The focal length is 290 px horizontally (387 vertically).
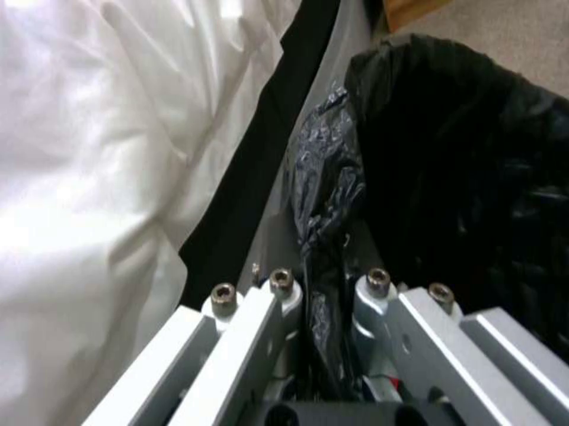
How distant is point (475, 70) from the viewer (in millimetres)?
162

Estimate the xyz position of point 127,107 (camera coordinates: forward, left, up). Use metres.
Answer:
(0.247, 0.134, 0.067)

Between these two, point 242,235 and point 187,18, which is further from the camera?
point 242,235

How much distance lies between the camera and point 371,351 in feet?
0.310

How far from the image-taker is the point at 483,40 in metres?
0.752

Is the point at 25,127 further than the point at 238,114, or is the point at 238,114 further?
the point at 238,114

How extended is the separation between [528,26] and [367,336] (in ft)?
2.944

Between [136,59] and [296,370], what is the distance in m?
0.266

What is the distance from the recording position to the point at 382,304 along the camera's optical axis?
0.090 metres

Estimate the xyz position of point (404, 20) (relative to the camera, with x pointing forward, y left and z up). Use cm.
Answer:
(102.4, -43.3, 51.3)

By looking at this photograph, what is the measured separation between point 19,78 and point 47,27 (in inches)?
1.55

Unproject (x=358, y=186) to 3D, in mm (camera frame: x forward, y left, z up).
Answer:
(110, -29, 7)

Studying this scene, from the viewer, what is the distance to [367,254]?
106mm

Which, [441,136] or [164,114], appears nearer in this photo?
[441,136]

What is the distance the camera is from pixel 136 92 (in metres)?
0.257

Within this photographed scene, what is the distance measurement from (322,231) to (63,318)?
0.178 metres

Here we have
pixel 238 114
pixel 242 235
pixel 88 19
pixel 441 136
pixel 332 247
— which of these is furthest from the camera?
pixel 242 235

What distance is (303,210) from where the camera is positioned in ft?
0.370

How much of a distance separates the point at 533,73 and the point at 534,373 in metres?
0.762

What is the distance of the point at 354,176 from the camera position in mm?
111

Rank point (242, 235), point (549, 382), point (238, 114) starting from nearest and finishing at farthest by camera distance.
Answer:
point (549, 382), point (238, 114), point (242, 235)

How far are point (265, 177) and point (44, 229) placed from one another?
0.332 metres

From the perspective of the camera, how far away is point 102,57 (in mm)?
238
